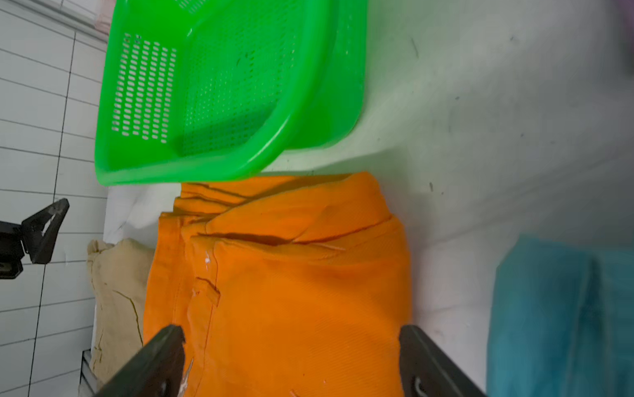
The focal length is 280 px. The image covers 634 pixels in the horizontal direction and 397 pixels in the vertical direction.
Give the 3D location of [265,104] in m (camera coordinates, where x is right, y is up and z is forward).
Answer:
(-0.054, 0.089, 0.274)

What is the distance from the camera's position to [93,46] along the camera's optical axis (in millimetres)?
617

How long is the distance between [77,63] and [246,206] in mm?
693

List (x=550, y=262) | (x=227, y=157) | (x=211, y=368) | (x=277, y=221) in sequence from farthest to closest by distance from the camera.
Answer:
(x=211, y=368), (x=277, y=221), (x=227, y=157), (x=550, y=262)

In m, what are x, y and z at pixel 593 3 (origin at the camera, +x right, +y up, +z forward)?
(0.125, 0.082, 0.132)

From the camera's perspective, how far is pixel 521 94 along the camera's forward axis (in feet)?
0.481

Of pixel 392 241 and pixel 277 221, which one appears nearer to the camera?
pixel 392 241

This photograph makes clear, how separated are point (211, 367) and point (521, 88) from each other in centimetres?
30.0

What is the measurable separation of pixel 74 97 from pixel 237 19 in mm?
546

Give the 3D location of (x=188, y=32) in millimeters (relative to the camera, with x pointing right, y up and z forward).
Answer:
(-191, 229, 384)

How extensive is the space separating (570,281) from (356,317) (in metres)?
0.097

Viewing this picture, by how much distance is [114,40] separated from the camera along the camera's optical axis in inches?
12.80

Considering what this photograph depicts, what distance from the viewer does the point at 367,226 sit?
0.177 metres

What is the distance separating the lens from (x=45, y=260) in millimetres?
323

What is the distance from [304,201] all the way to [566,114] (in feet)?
0.466

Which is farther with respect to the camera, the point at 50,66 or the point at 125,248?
the point at 50,66

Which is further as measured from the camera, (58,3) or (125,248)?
(58,3)

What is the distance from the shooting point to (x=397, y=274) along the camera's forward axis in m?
0.163

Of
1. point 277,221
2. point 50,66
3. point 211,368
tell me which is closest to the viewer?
point 277,221

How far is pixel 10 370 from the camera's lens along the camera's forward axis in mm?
520

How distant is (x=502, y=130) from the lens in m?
0.151

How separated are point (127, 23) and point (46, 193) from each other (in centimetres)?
46.5

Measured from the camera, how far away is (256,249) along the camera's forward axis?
0.692 feet
